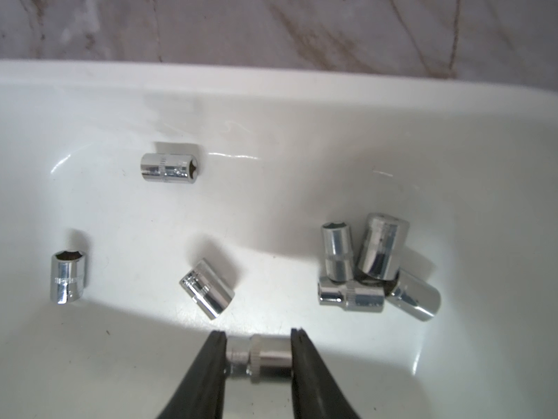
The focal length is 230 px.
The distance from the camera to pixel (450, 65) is 11.2 cm.
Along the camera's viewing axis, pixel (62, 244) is 13.4 cm out.
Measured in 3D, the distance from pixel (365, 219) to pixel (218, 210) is 7.6 cm.
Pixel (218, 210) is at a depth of 12.5 cm.
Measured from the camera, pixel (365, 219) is 12.1 cm away.
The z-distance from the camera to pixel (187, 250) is 13.0 cm.
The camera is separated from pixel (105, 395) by 13.4 cm.
